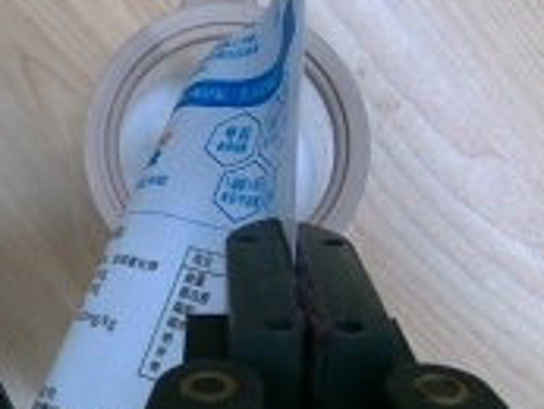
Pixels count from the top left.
From pixel (504, 246), how far is pixel (413, 291)? Answer in a sentence. Answer: The actual distance between pixel (504, 246) and pixel (413, 291) is close to 4.3 cm.
Estimate the camera's range to pixel (504, 246). Answer in a sentence. Answer: As far as I can tell, pixel (504, 246) is 29.5 cm from the camera.
which one closer to camera, pixel (413, 291) or pixel (356, 309)? Answer in a sentence. Answer: Between pixel (413, 291) and pixel (356, 309), the one closer to the camera is pixel (356, 309).
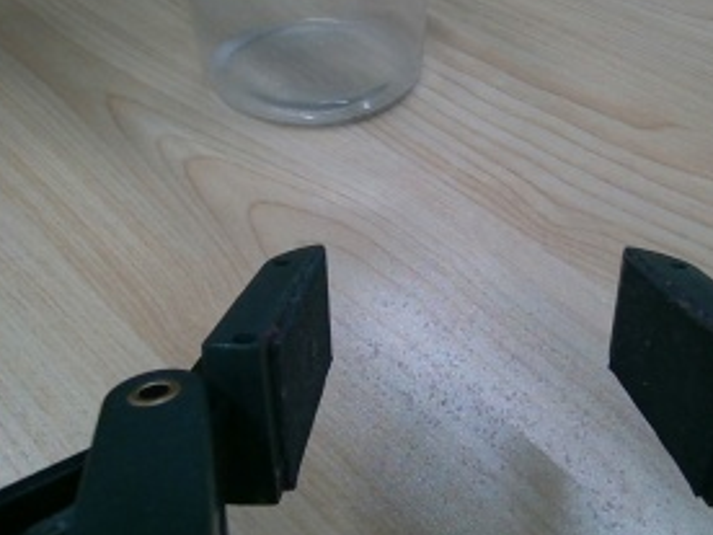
From pixel (130, 533), how far is pixel (337, 518)? Answer in a sentence. Answer: The actual distance between pixel (130, 533) and pixel (337, 518) is close to 6.8 cm.
Estimate the camera's range to pixel (282, 360). Answer in a sentence. Answer: As far as I can tell, pixel (282, 360) is 7.3 cm from the camera.
which one closer to camera, pixel (337, 518) or pixel (290, 435)? Answer in a sentence. Answer: Between pixel (337, 518) and pixel (290, 435), the one closer to the camera is pixel (290, 435).
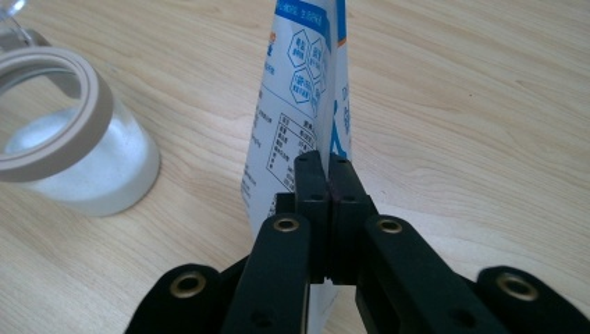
From pixel (187, 159), how far is pixel (92, 180)? Answer in a sentence. Answer: The actual distance between pixel (187, 159) and pixel (92, 180) is close to 7.6 cm.
Estimate the camera's range to pixel (187, 159). Answer in a sentence. Answer: As far as I can tell, pixel (187, 159) is 25.0 cm from the camera.
which one closer to camera, pixel (41, 64) or pixel (240, 156)? Answer in a sentence. Answer: Between pixel (41, 64) and pixel (240, 156), the one closer to the camera is pixel (41, 64).
